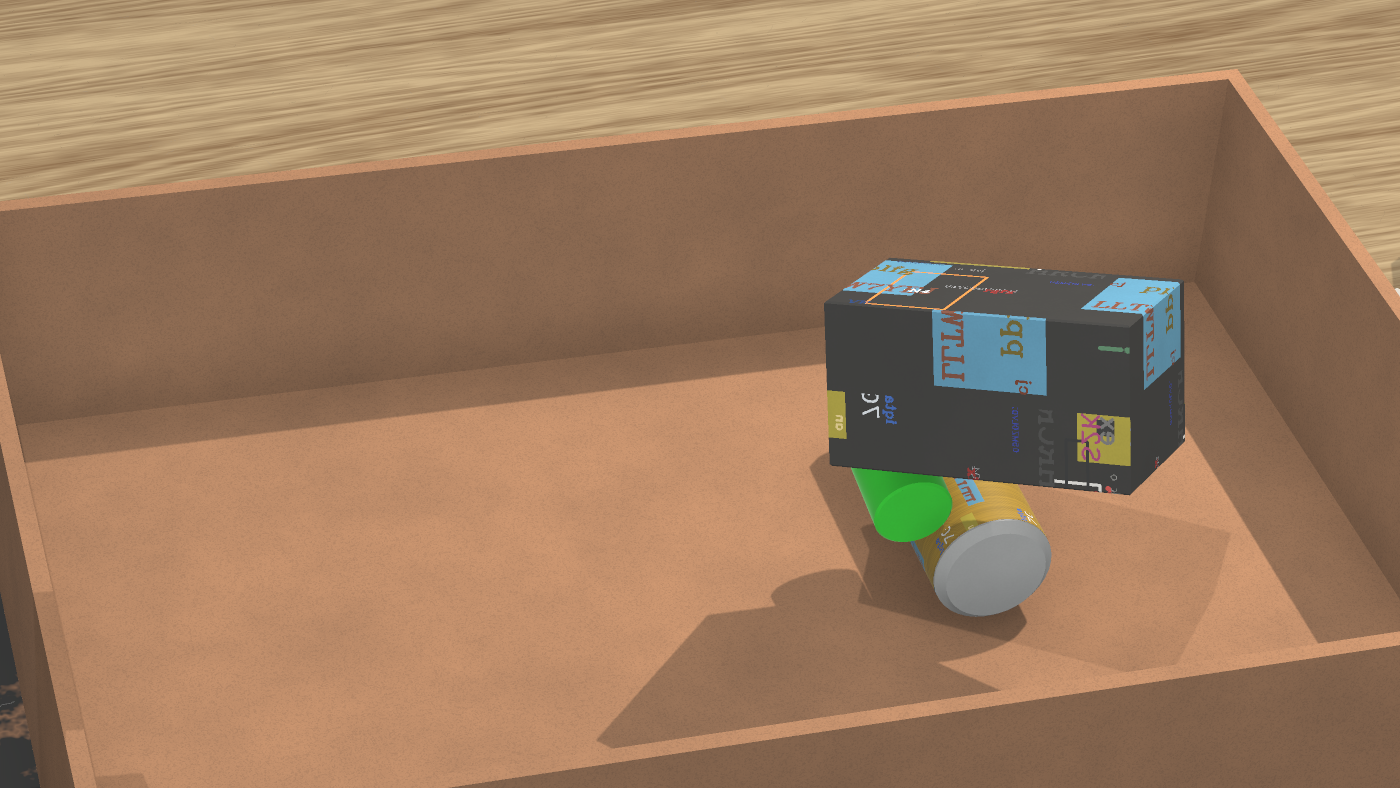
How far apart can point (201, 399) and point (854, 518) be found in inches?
11.92

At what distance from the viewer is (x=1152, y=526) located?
168.6cm

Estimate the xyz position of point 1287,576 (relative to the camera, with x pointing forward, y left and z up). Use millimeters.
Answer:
(1663, -259, -80)

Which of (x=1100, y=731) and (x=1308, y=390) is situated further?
(x=1308, y=390)

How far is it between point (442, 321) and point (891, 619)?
0.260 m

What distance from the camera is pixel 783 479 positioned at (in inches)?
66.84

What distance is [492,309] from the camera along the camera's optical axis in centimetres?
173.1

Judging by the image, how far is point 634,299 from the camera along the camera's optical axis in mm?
1751

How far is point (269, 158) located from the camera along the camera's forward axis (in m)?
3.439

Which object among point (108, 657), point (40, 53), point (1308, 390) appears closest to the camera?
point (108, 657)

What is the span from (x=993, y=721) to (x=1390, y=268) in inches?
81.36

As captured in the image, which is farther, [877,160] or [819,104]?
[819,104]

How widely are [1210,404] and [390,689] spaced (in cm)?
43.0

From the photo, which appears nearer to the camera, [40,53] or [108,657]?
[108,657]

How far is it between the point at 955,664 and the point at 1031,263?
10.71 inches

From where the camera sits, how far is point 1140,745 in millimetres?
1443

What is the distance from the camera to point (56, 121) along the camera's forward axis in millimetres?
3467

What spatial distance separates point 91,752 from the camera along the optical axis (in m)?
1.530

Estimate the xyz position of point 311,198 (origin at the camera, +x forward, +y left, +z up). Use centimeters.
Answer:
(166.7, 17.2, 8.6)

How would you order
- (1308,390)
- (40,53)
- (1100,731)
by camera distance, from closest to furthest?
(1100,731) < (1308,390) < (40,53)

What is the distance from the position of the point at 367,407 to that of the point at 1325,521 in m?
0.437

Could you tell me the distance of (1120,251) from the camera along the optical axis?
181.5 cm

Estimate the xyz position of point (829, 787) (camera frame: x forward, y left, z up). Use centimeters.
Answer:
(141.0, -4.8, -14.7)
